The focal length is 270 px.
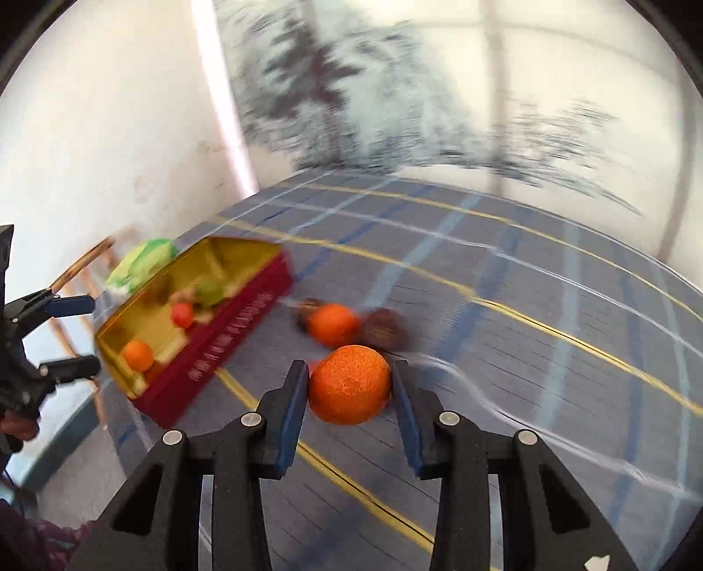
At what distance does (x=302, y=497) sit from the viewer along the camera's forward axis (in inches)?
5.68

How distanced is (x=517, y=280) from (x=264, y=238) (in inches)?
15.35

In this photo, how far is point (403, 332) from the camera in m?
0.226

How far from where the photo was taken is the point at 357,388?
0.322 ft

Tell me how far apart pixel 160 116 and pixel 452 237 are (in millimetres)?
1146

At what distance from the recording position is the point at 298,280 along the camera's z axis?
1.089 feet

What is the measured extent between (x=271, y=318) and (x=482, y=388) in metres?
0.220

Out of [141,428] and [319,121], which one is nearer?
[141,428]

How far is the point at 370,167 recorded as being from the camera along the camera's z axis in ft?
2.448

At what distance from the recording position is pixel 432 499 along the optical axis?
0.433 feet

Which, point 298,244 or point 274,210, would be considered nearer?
point 298,244

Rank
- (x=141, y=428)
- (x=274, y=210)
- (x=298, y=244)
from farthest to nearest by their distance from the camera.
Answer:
(x=274, y=210) > (x=298, y=244) > (x=141, y=428)

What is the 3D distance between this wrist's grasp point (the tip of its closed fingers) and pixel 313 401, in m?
0.029

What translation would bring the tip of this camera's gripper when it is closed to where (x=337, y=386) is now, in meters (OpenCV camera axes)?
(-0.006, -0.003, -0.030)

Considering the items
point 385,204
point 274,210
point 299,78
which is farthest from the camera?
point 299,78

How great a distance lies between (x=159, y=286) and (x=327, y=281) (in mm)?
244

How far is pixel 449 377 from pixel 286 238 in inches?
13.05

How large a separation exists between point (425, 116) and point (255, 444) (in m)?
0.734

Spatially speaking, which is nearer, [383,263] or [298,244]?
[383,263]

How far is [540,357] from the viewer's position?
0.645 ft

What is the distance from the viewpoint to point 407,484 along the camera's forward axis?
0.143 m

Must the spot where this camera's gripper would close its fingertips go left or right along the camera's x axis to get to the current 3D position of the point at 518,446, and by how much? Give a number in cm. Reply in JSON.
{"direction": "right", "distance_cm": 4.9}

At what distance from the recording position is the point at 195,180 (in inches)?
37.20

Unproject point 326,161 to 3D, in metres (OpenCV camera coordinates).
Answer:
(-0.079, -0.451, 0.815)

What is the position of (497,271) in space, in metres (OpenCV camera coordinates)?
(0.179, -0.032, 0.294)

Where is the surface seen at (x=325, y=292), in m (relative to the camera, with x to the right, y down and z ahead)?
(-0.028, -0.006, 0.306)

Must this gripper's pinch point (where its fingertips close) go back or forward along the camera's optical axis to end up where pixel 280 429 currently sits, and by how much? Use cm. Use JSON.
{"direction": "back", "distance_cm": 5.4}
